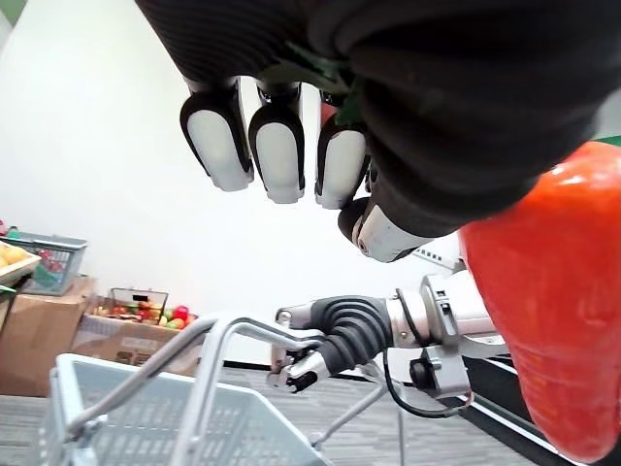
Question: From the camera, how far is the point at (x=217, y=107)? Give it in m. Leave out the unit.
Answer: 0.099

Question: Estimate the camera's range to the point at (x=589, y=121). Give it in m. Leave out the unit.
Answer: 0.055

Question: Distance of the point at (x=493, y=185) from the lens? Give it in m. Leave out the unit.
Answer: 0.067

